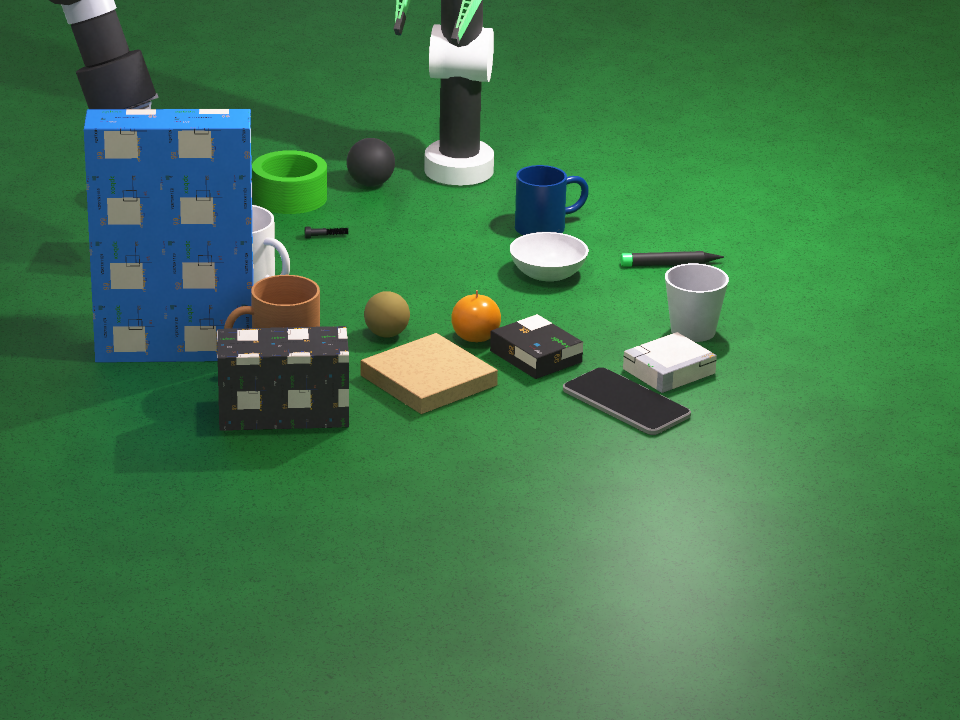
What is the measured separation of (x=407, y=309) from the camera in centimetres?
341.4

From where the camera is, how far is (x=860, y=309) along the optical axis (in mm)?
3527

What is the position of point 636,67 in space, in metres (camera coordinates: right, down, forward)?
(0.238, -0.445, 4.214)

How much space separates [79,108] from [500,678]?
5.035ft

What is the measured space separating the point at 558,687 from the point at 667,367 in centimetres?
64.5

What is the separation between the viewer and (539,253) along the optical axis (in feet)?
11.879

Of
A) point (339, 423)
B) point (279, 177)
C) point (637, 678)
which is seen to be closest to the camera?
point (637, 678)

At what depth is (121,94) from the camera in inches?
133.18

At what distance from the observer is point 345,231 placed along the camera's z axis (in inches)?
144.58

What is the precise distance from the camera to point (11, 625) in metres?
2.860

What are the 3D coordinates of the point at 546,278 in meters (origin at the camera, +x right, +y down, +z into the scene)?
(0.085, -0.104, 3.553)

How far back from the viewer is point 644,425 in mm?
3238

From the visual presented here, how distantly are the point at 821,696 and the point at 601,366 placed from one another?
2.325 ft

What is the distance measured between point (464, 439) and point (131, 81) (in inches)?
24.33

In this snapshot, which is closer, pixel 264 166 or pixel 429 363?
pixel 429 363

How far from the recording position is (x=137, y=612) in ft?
9.471

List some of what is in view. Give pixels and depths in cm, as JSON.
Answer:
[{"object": "box", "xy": [669, 362], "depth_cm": 333.7}]

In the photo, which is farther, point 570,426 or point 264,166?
point 264,166
